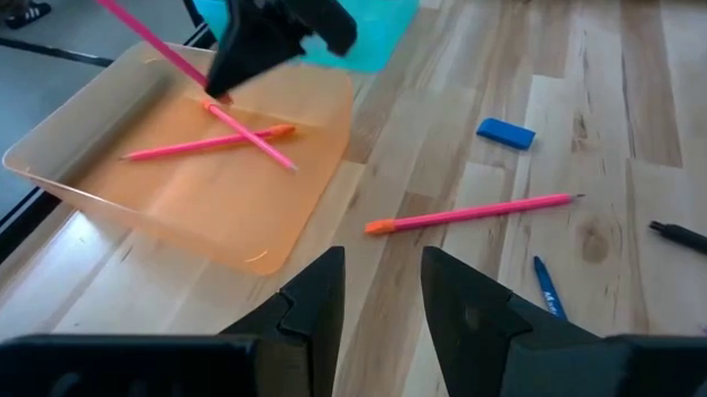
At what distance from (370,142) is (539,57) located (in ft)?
0.760

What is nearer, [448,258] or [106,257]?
[448,258]

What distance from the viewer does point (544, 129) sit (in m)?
0.352

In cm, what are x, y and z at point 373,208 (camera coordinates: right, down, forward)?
(1.7, 0.8, 31.8)

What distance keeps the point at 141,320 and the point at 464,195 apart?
0.915ft

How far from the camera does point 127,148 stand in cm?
39.0

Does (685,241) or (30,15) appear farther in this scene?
(30,15)

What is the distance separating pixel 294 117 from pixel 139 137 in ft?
0.564

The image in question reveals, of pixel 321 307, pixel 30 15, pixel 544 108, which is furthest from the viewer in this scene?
pixel 30 15

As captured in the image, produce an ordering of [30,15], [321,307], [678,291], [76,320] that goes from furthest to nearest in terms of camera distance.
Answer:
1. [30,15]
2. [76,320]
3. [678,291]
4. [321,307]

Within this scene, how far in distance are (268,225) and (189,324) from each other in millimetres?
98

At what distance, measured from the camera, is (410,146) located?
0.356 m

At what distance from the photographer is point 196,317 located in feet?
0.901

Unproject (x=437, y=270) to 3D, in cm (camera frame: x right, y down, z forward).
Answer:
(2.0, 1.8, 8.9)

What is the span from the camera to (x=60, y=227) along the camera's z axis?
340mm

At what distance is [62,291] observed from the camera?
0.981 ft

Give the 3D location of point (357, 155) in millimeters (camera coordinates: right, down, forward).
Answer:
(4, -42, 356)

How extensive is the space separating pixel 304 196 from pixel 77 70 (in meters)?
2.575

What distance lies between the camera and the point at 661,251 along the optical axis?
0.880 ft

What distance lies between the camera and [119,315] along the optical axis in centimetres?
28.1

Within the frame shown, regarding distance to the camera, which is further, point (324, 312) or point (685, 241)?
point (685, 241)

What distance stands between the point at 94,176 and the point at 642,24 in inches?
25.52

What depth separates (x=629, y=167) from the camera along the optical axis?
12.43 inches
